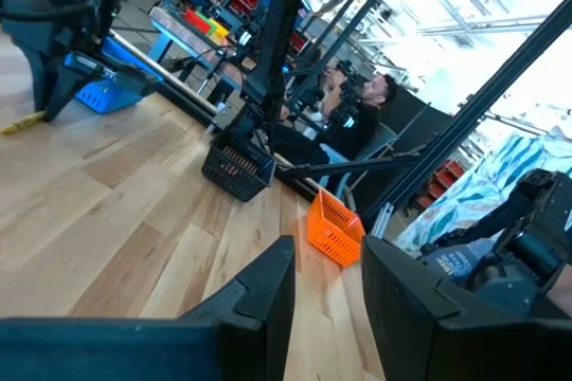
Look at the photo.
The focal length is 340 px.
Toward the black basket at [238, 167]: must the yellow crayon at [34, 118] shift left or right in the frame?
Right
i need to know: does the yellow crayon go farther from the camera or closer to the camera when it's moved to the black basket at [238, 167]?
Farther
